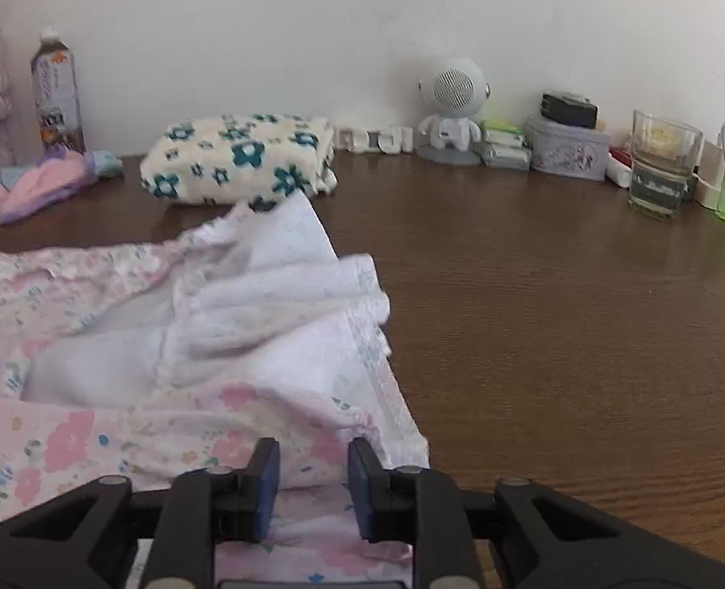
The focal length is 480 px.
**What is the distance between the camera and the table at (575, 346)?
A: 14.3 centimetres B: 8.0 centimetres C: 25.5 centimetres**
C

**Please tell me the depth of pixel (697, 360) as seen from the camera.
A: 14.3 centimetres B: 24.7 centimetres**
B

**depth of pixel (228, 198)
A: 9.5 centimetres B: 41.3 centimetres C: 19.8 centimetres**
B

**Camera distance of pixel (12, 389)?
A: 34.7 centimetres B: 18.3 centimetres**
B

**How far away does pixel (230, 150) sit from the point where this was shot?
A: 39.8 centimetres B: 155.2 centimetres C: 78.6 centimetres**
A

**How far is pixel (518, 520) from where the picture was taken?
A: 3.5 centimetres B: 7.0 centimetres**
B

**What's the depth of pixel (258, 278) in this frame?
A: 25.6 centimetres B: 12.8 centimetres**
A

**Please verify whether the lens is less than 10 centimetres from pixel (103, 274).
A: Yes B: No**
B

